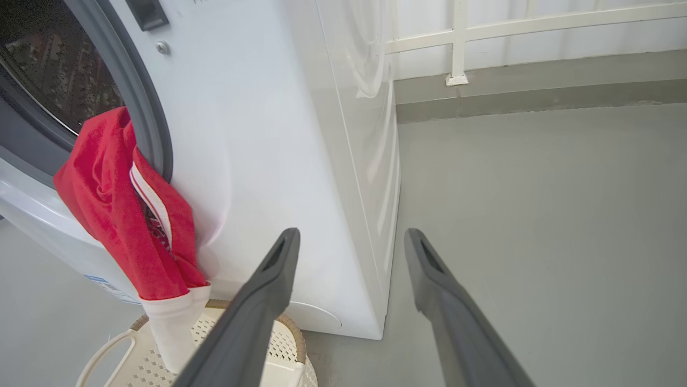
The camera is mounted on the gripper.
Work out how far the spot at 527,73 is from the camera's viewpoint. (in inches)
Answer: about 36.7 inches
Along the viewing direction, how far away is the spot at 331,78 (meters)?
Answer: about 0.186 meters
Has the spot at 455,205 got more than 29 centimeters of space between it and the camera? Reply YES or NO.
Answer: YES
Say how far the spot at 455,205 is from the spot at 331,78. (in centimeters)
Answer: about 53.9 centimeters
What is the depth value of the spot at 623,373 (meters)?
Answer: about 0.339 meters
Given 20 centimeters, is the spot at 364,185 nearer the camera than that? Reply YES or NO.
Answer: NO
